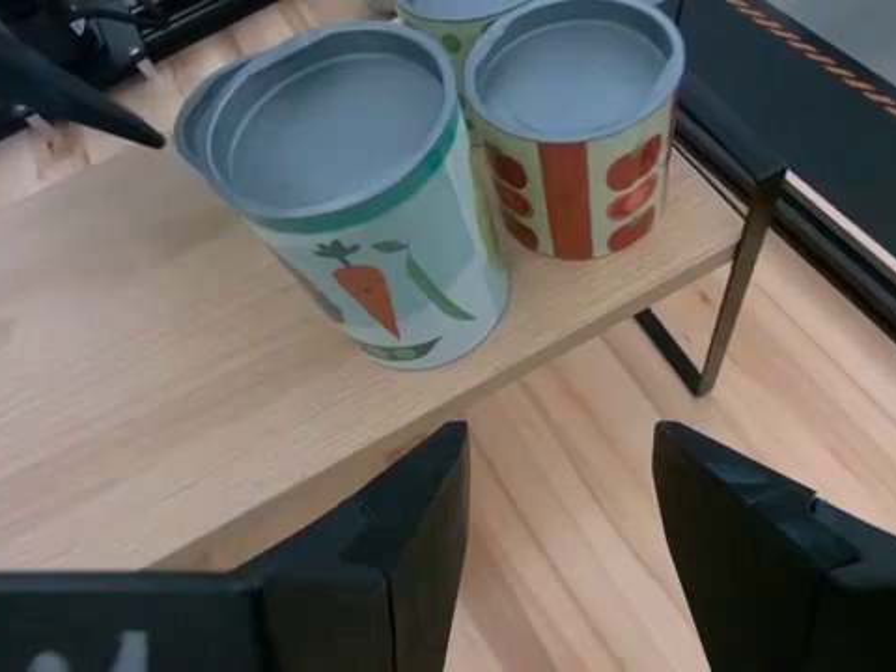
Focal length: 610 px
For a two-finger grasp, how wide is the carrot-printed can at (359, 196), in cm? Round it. 6 cm.
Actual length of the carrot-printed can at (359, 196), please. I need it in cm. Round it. 10 cm.
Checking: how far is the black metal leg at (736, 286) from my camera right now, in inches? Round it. 9 in.
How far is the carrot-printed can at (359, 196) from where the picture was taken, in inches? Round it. 5 in.
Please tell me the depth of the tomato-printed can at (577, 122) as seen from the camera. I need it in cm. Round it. 18 cm.
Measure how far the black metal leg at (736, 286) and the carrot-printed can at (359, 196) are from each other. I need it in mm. 162 mm.
